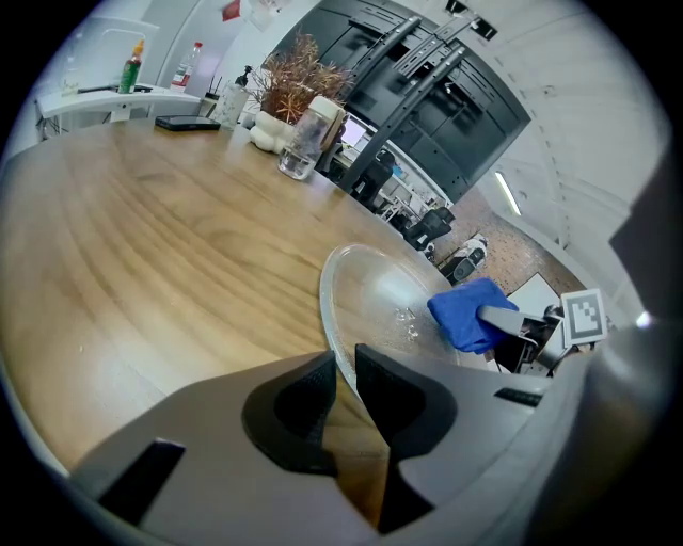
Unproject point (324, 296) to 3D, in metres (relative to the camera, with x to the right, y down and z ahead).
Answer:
(-0.017, 0.021, 0.136)

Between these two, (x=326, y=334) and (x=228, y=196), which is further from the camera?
(x=228, y=196)

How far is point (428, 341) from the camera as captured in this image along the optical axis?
0.195 m

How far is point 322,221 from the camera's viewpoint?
0.243 meters

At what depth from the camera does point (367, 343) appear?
13.5 cm

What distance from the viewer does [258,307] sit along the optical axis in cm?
10.1

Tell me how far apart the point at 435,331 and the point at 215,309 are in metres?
0.273

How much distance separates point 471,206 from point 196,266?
5.278 meters

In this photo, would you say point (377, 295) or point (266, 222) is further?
point (377, 295)

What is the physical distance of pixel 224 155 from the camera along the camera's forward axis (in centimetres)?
19.4

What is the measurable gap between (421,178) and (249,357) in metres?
4.056

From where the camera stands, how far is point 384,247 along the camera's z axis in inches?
13.36

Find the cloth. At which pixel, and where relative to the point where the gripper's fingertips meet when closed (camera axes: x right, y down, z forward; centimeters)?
[469,314], offset (19.2, 1.3, 10.9)

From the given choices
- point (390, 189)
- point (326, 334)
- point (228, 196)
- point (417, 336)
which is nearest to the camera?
point (326, 334)

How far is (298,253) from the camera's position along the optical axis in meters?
0.161

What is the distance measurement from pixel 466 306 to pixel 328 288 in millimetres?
233

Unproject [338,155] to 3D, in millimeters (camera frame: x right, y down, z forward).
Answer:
(-80, -1483, 1760)

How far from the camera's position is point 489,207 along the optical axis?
10.967ft
